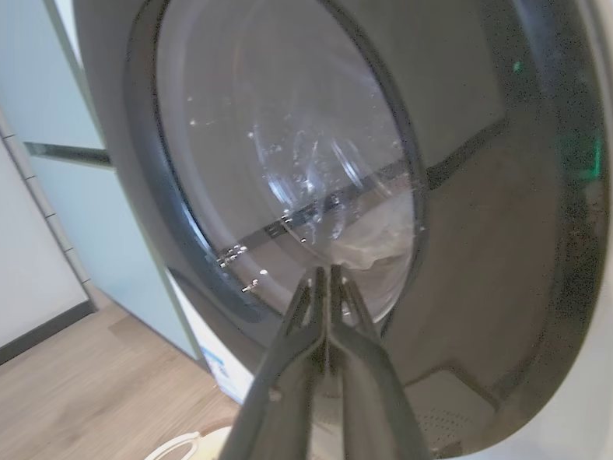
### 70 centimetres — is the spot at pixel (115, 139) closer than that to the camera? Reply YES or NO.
YES

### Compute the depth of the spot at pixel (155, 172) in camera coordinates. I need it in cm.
42.0 centimetres

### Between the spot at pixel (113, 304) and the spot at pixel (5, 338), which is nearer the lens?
the spot at pixel (5, 338)

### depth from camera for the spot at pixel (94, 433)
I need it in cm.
74.3 centimetres

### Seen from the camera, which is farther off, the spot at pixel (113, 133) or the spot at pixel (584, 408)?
the spot at pixel (113, 133)

